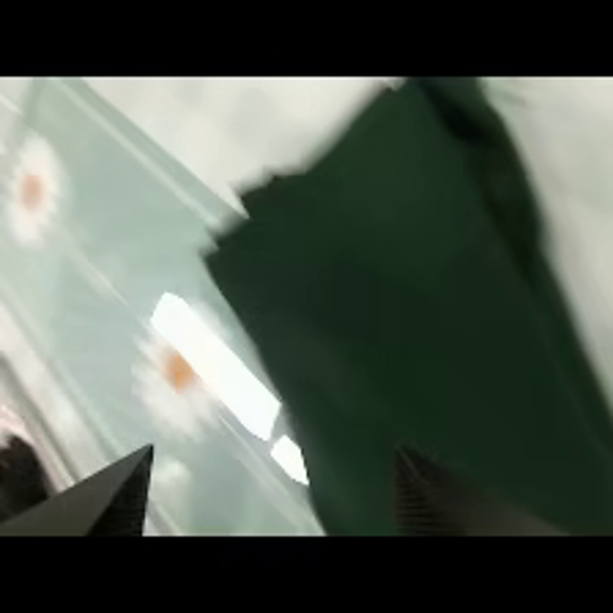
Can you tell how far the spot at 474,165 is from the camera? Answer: Roughly 0.319m from the viewpoint.
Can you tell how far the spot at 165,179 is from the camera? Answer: Roughly 0.497m from the viewpoint.
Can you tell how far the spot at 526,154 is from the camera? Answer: Roughly 0.303m from the viewpoint.
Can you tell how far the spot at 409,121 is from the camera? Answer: Roughly 0.337m from the viewpoint.
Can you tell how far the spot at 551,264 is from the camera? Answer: Roughly 0.300m from the viewpoint.
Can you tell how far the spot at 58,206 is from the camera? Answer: Roughly 0.617m from the viewpoint.
